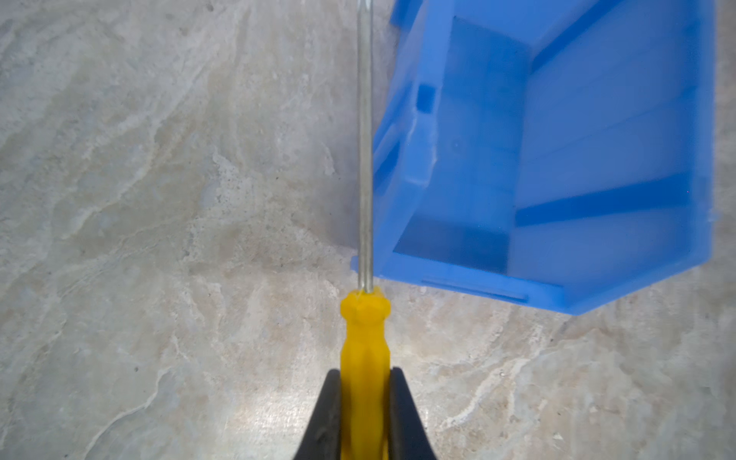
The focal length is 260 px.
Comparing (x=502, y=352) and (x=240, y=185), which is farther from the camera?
(x=502, y=352)

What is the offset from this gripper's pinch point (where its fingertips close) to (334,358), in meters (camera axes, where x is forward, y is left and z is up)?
(0.100, 0.023, -0.040)

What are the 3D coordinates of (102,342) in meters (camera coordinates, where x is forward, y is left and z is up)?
(0.168, 0.171, -0.068)

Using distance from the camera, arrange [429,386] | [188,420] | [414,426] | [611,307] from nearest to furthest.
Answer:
[414,426] → [188,420] → [429,386] → [611,307]

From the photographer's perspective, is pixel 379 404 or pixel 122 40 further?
pixel 122 40

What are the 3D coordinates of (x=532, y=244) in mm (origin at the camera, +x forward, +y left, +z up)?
(204, -133, -10)

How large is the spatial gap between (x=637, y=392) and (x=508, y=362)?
144mm

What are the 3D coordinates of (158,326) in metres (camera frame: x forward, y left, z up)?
(0.175, 0.140, -0.060)

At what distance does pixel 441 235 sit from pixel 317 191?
107mm

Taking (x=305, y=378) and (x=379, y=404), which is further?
(x=305, y=378)

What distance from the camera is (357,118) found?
8.30 inches

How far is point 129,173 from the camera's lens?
17.8cm

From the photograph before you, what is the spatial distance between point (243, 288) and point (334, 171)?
0.348 feet

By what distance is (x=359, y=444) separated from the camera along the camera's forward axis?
6.3 centimetres

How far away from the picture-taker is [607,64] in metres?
0.169

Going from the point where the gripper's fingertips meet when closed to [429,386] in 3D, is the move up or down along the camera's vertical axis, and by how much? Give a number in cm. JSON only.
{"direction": "down", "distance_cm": 6.6}

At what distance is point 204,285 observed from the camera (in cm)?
18.2

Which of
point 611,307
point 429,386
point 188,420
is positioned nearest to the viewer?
point 188,420

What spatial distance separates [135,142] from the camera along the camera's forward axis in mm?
180

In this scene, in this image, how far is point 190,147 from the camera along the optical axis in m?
0.186

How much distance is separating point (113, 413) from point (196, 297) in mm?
82

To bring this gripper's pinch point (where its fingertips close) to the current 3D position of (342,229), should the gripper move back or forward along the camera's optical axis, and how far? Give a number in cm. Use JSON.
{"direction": "forward", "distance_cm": 10.7}

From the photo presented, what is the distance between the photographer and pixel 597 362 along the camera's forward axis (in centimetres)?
23.8

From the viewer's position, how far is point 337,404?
7.1 cm

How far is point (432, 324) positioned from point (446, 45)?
17.9 cm

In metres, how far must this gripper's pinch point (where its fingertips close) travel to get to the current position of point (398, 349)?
0.119

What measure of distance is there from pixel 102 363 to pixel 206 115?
0.561 ft
